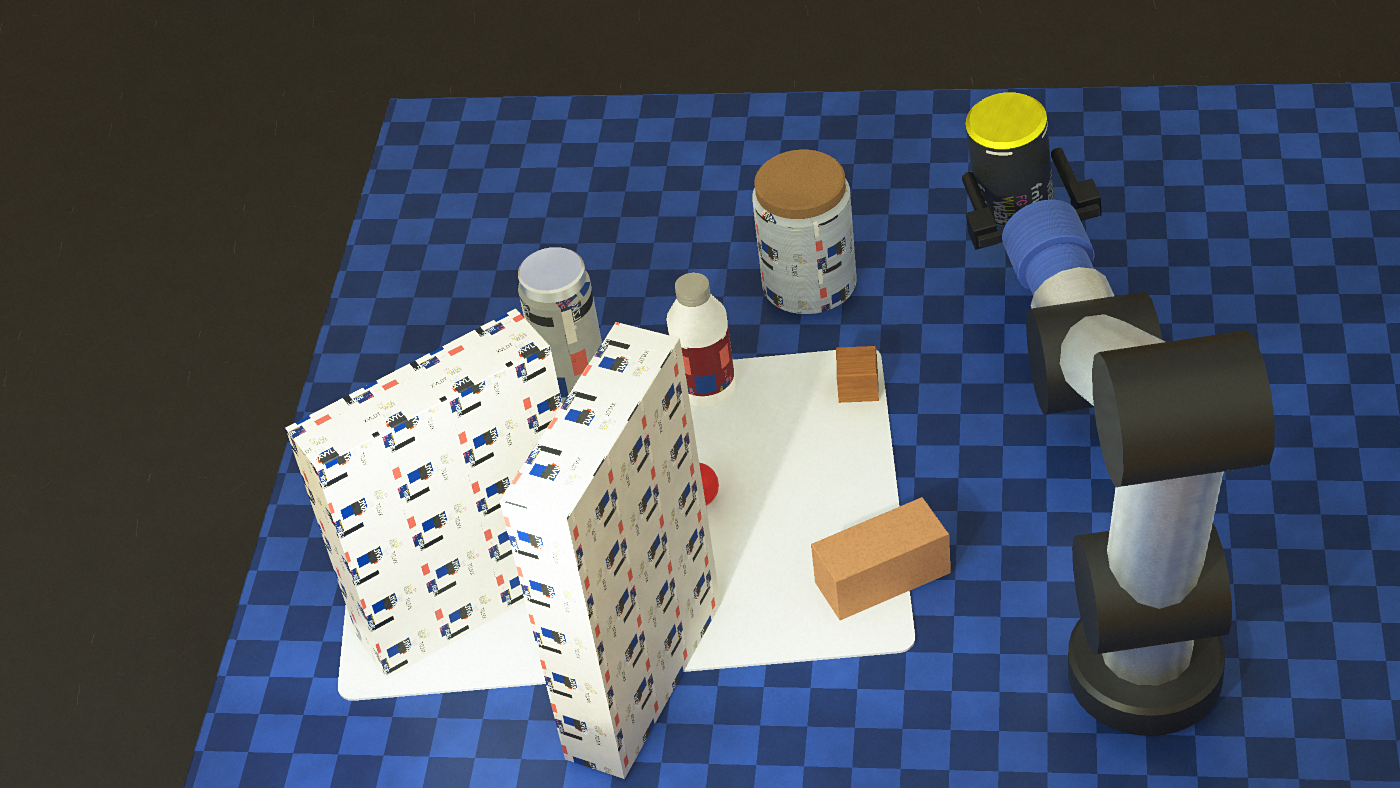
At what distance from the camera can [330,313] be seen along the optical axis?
7.284 ft

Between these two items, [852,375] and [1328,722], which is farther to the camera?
[852,375]

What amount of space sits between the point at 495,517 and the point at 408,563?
0.264 ft

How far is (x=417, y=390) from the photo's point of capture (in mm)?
1756

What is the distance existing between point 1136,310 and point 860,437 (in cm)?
26.9

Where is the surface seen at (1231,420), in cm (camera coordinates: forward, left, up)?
(149.4, -34.6, -1.7)

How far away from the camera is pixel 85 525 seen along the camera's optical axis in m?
3.296

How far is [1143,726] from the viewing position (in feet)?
5.830

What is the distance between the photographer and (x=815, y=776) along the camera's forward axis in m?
1.795

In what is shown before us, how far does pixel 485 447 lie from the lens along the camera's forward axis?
1.803 meters

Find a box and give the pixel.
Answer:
[881,558]

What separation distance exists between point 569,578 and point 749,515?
377 millimetres

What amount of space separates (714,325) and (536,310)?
0.157 m

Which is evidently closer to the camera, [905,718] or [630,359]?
[630,359]

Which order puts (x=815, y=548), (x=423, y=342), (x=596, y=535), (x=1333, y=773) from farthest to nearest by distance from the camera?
1. (x=423, y=342)
2. (x=815, y=548)
3. (x=1333, y=773)
4. (x=596, y=535)

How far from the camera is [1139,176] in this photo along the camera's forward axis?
7.336 ft

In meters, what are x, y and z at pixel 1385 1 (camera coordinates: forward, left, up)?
(3.811, -1.139, 0.652)

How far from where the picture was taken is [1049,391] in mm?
1934
